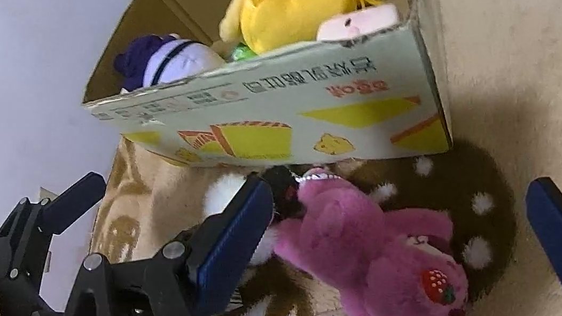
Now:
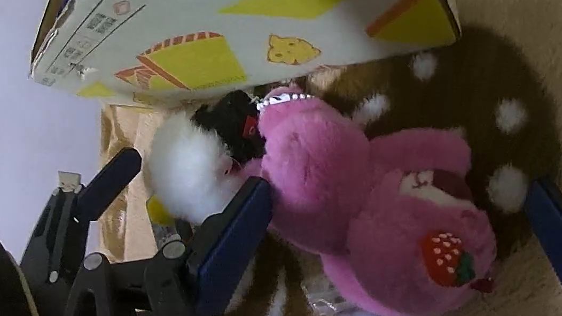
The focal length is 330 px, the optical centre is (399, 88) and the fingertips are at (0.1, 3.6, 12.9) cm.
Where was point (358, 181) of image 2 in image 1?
[378, 236]
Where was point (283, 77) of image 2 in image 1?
[317, 161]
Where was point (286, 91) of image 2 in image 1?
[323, 171]
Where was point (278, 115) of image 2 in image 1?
[317, 188]
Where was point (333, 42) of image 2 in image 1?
[366, 144]
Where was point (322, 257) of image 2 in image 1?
[340, 292]
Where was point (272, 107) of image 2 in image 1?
[313, 181]
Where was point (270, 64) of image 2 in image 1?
[313, 151]
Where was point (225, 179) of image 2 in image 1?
[268, 229]
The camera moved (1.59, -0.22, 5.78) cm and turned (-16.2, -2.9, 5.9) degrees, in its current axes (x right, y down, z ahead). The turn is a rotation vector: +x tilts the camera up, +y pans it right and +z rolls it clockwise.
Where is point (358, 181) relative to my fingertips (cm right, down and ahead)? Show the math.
Match in image 1: (378, 236)
Lens distortion: small
Without the rotation = (378, 236) rotated by (16.2, 2.9, -5.9) degrees = (405, 135)
Disparity in x = 405 − 358 = 47 px
Pixels from centre = 405 − 399 = 6 px
Depth = (focal length × move right − pixels from centre × move ahead) / disparity = (330 × 1.59 − 6 × 5.78) / 47 = (524.7 − 34.68) / 47 = 490.02 / 47 = 10.4 cm
Right of the camera = (x − centre x) × depth / focal length = (358 − 399) × 10.4 / 330 = -1.3 cm
Down from the camera = (y − centre y) × depth / focal length = (181 − 88) × 10.4 / 330 = 2.9 cm
Offset = (right, down, depth) − fingertips = (-1.3, 2.9, 10.4) − (0.1, 3.6, 12.9) = (-1.4, -0.7, -2.5) cm
Between the fingers? maybe
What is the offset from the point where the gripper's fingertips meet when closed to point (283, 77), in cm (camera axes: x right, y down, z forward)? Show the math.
Match in image 1: (317, 161)
Lens distortion: small
Without the rotation = (317, 161) rotated by (16.2, 2.9, -5.9) degrees = (339, 73)
Disparity in x = 339 − 283 = 56 px
Pixels from centre = 339 − 399 = -60 px
Depth = (focal length × move right − pixels from centre × move ahead) / disparity = (330 × 1.59 − (-60) × 5.78) / 56 = (524.7 − (-346.8)) / 56 = 871.5 / 56 = 15.6 cm
Right of the camera ≈ -5.7 cm
Down from the camera ≈ -0.5 cm
Offset = (right, down, depth) − fingertips = (-5.7, -0.5, 15.6) − (0.1, 3.6, 12.9) = (-5.8, -4.1, 2.7) cm
Between the fingers? no
